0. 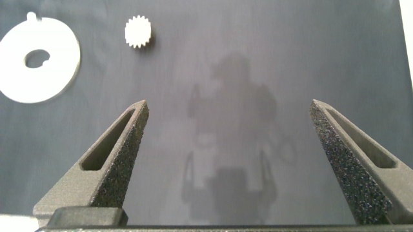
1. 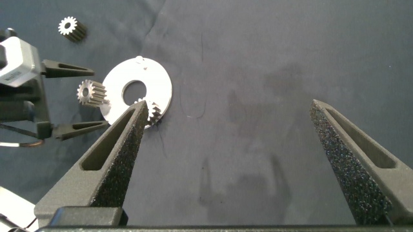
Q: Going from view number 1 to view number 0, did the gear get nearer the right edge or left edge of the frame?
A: right edge
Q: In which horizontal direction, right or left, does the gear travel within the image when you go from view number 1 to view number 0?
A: right
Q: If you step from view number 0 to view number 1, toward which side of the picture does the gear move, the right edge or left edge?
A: left edge
